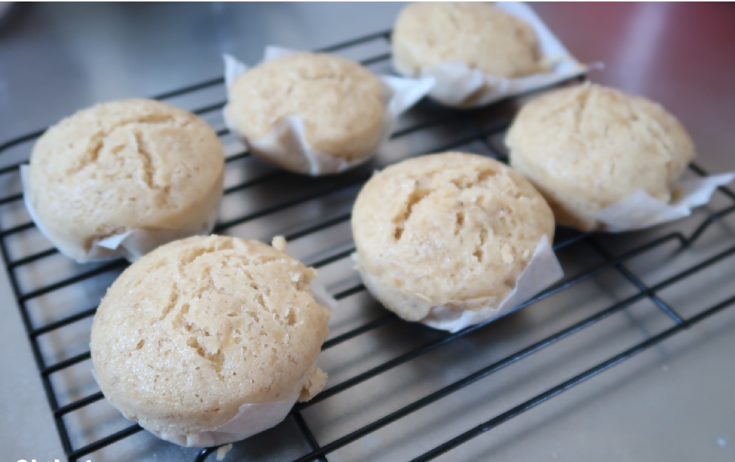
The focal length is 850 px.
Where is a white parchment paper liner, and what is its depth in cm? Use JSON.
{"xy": [295, 130], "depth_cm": 32.0}
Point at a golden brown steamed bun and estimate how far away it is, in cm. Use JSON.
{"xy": [207, 332], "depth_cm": 25.1}
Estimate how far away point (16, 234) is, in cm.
31.6
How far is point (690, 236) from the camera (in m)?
0.325
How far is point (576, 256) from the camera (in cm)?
32.0
